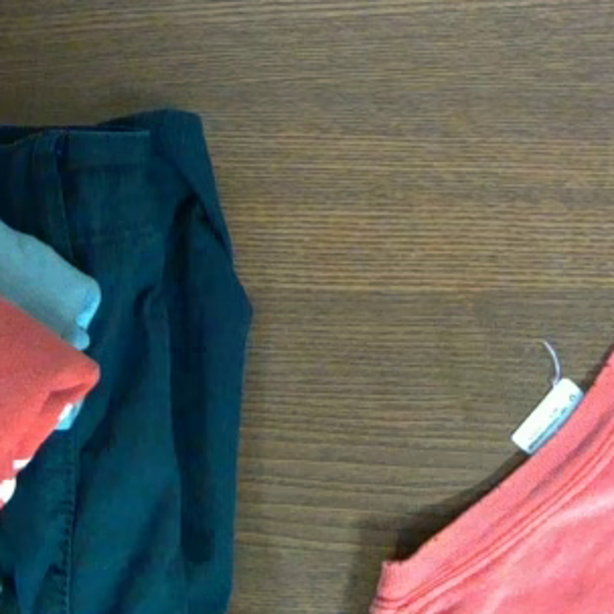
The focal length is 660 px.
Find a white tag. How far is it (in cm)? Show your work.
Location: (558, 406)
Endpoints: (521, 448), (575, 386)
Size in pixels = √((575 - 521)² + (448 - 386)²) = 82 px
True size ≈ 3.2 cm
Distance from the camera = focal length · true size / size in pixels = 660 · 3.2 / 82 = 25.8 cm
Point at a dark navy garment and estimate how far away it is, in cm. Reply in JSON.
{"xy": [112, 527], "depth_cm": 22.3}
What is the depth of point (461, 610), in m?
0.250
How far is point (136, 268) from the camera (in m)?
0.240
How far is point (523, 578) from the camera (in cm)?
24.9
